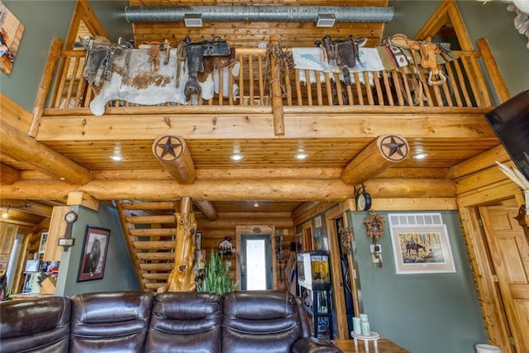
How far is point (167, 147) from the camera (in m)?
2.766
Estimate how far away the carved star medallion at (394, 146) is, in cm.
285.0
